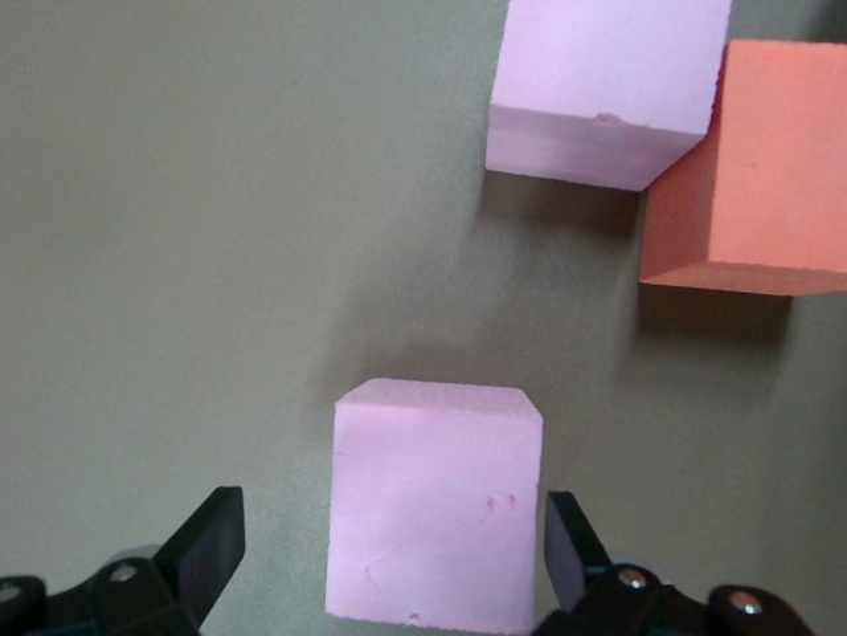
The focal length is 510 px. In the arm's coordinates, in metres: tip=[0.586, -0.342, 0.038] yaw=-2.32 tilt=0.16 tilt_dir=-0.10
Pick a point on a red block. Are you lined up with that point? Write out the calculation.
Red block: pixel (748, 215)
Going straight down, the gripper lands at: (395, 517)
Gap right in the picture: about 0.103 m
Gap up in the picture: about 0.089 m
Picture right, in the arm's axes = (cos(yaw), sin(yaw)) = (cos(-2.32), sin(-2.32)) = (-0.681, -0.732)
Picture up, in the arm's axes = (-sin(yaw), cos(yaw)) = (0.732, -0.681)
Move = gap right * picture right + gap up * picture up = 0.103 * (-0.681, -0.732) + 0.089 * (0.732, -0.681) = (-0.005, -0.136) m
Target = tip + move = (0.586, -0.342) + (-0.005, -0.136) = (0.581, -0.478) m
Length of the move = sqrt((-0.005)^2 + (-0.136)^2) = 0.136 m
Lined up (within 0.02 m)? 0.136 >= 0.02, so no
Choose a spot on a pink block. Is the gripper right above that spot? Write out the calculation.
Pink block: pixel (437, 463)
Going straight down, the gripper lands at: (395, 517)
Gap right in the picture: about 0.016 m
Gap up in the picture: about 0.021 m
Picture right, in the arm's axes = (cos(yaw), sin(yaw)) = (cos(-2.32), sin(-2.32)) = (-0.681, -0.732)
Picture up, in the arm's axes = (-sin(yaw), cos(yaw)) = (0.732, -0.681)
Move = gap right * picture right + gap up * picture up = 0.016 * (-0.681, -0.732) + 0.021 * (0.732, -0.681) = (0.004, -0.026) m
Target = tip + move = (0.586, -0.342) + (0.004, -0.026) = (0.590, -0.368) m
Length of the move = sqrt(0.004^2 + (-0.026)^2) = 0.026 m
Lined up (within 0.02 m)? 0.026 >= 0.02, so no
